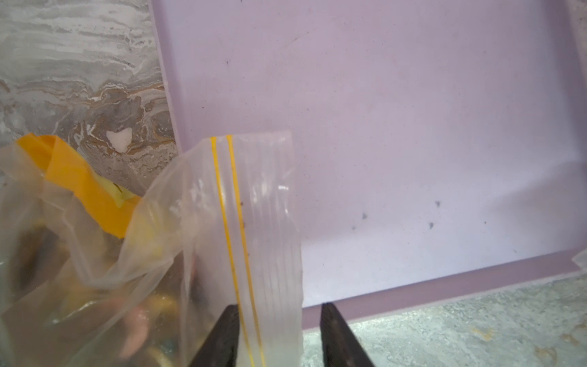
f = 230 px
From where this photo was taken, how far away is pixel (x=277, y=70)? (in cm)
16.8 cm
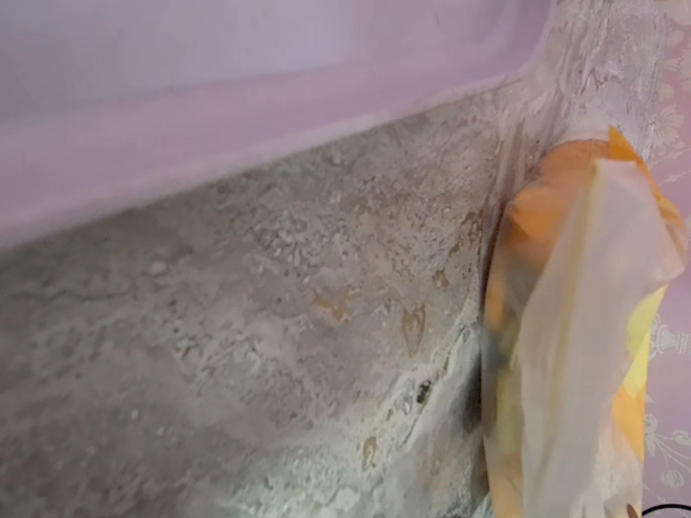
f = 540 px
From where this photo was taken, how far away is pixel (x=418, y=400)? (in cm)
16.8 cm
